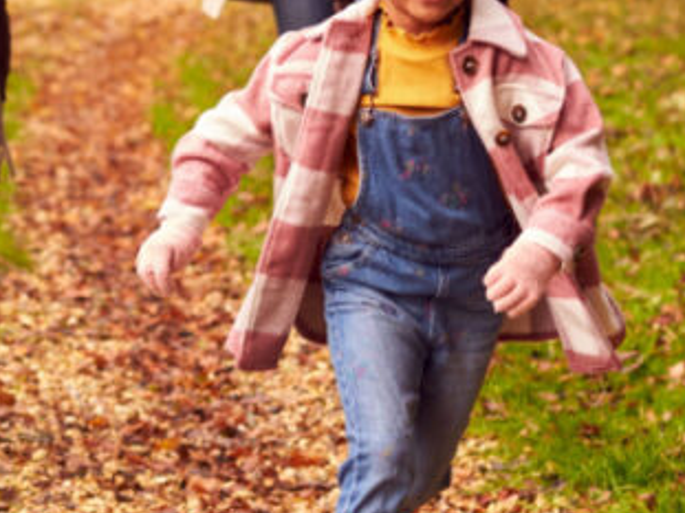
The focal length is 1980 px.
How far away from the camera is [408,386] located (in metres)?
3.97

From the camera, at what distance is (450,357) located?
406 cm

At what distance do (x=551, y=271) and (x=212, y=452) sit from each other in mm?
2397

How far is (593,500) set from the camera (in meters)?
5.40

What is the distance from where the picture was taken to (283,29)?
22.4 feet

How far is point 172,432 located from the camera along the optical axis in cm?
613

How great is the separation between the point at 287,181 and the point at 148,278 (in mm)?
402

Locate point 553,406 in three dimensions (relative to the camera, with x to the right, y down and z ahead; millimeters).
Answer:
(641, 456, 6234)

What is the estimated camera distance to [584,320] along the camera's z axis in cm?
395

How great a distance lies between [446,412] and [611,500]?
1.39 meters

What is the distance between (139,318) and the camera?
7659mm

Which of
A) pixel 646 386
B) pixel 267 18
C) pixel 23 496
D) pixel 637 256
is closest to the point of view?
pixel 23 496

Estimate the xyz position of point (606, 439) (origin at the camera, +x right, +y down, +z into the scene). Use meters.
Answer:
(0.75, 0.52, 5.87)

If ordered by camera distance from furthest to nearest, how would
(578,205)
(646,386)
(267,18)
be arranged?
(267,18)
(646,386)
(578,205)

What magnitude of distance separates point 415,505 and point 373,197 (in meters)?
0.65

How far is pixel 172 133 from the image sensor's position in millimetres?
11946

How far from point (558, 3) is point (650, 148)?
9.33 metres

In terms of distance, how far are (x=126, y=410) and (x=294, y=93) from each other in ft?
8.42

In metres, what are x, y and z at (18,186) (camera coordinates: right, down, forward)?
(-1.69, -0.36, 10.25)

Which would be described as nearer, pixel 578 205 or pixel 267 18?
pixel 578 205

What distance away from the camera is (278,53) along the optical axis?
4.01 meters

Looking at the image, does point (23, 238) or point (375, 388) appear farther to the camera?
point (23, 238)
